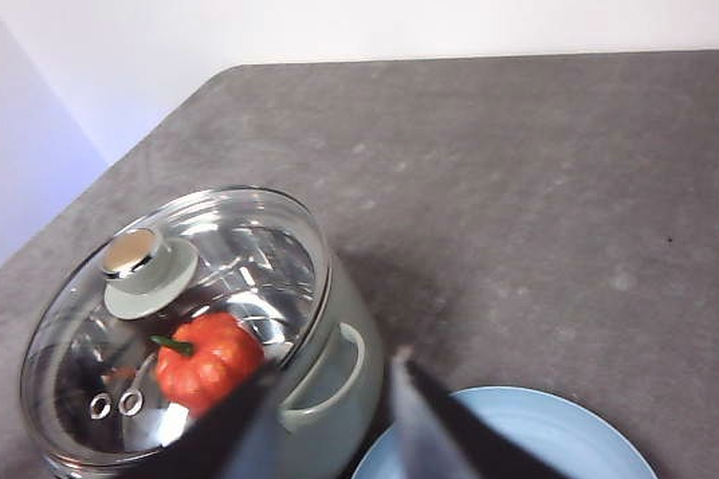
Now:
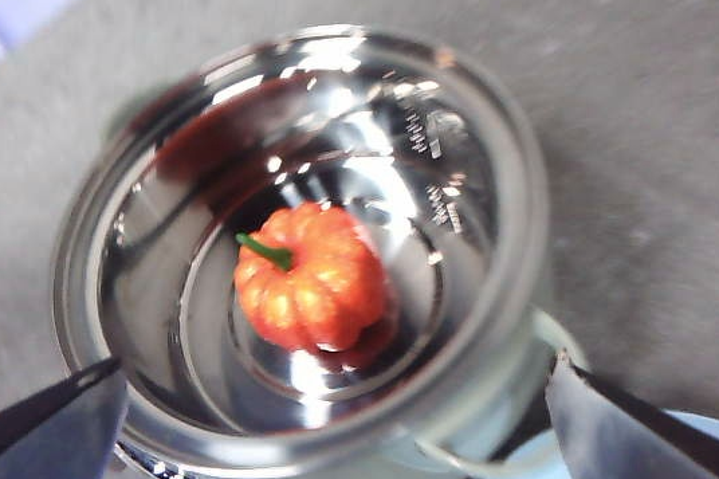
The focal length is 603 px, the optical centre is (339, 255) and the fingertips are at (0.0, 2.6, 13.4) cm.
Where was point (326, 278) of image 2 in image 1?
[217, 352]
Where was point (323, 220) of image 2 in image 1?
[212, 319]
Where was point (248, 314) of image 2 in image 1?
[166, 391]
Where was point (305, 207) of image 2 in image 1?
[200, 317]
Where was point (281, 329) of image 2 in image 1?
[188, 394]
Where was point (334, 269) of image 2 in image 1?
[221, 344]
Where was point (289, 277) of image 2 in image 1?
[191, 358]
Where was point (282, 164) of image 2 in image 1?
[187, 306]
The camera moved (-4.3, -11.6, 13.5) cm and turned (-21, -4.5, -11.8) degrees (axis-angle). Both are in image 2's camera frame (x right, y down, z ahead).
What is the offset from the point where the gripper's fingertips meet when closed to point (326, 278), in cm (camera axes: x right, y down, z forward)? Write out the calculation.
Match in image 1: (217, 352)
Lens distortion: small
With the camera's turn undone = (217, 352) rotated by (21, 4.5, 11.8) degrees = (270, 108)
Shift in y = 108 − 278 = -170 px
Pixels from centre = 108 − 255 = -147 px
Depth = (focal length × move down − pixels from centre × move ahead) / shift = (603 × (-11.6) − (-147) × 13.5) / (-170) = (-6994.8 − (-1984.5)) / (-170) = -5010.3 / (-170) = 29.5 cm
Right of the camera = (x − centre x) × depth / focal length = (326 − 339) × 29.5 / 603 = -0.6 cm
Down from the camera = (y − centre y) × depth / focal length = (278 − 255) × 29.5 / 603 = 1.1 cm
Offset = (right, down, depth) − fingertips = (-0.6, 1.1, 29.5) − (0.0, 2.6, 13.4) = (-0.6, -1.5, 16.1) cm
Would the fingertips close on that exact spot? no
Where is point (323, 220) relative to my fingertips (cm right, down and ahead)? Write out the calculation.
Match in image 1: (212, 319)
Lens distortion: small
With the camera's turn undone = (212, 319) rotated by (21, 4.5, 11.8) degrees = (270, 73)
Shift in y = 73 − 220 = -147 px
Pixels from centre = 73 − 255 = -182 px
Depth = (focal length × move down − pixels from centre × move ahead) / shift = (603 × (-11.6) − (-182) × 13.5) / (-147) = (-6994.8 − (-2457)) / (-147) = -4537.8 / (-147) = 30.9 cm
Right of the camera = (x − centre x) × depth / focal length = (323 − 339) × 30.9 / 603 = -0.8 cm
Down from the camera = (y − centre y) × depth / focal length = (220 − 255) × 30.9 / 603 = -1.8 cm
Offset = (right, down, depth) − fingertips = (-0.8, -1.8, 30.9) − (0.0, 2.6, 13.4) = (-0.8, -4.4, 17.5) cm
Would the fingertips close on that exact spot? no
